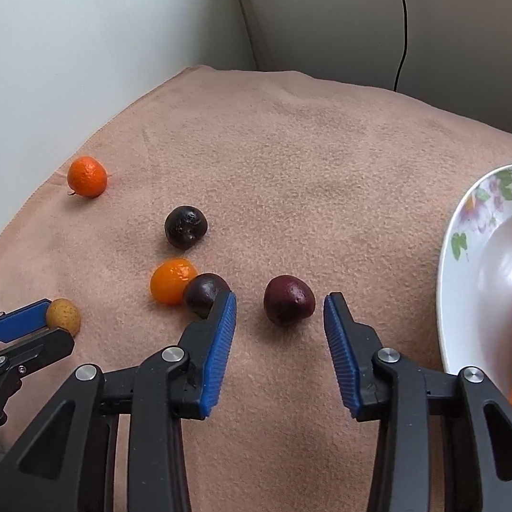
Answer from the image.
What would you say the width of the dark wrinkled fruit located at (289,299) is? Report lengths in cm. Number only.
2.4
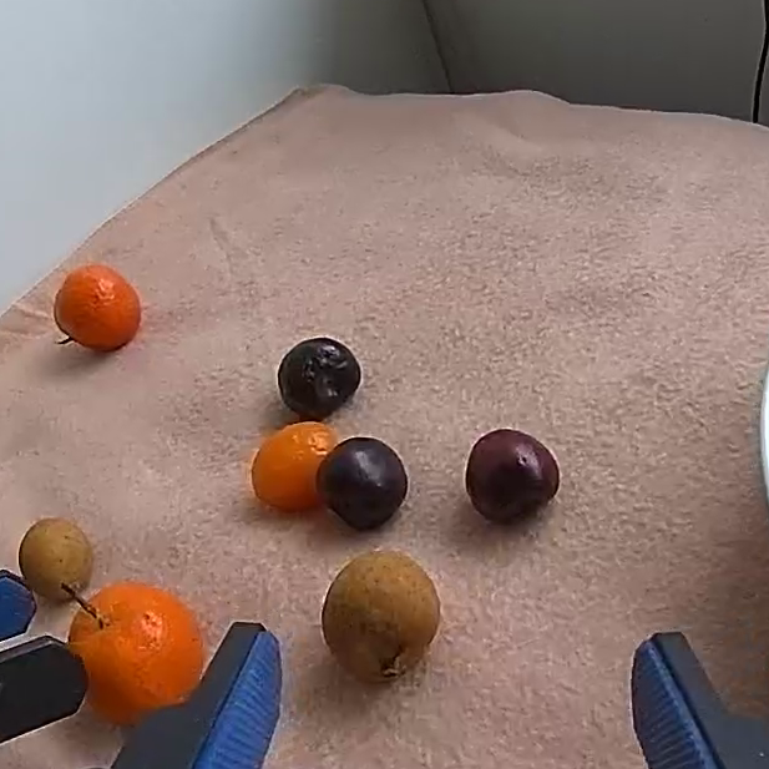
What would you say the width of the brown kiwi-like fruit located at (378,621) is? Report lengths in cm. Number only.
2.6
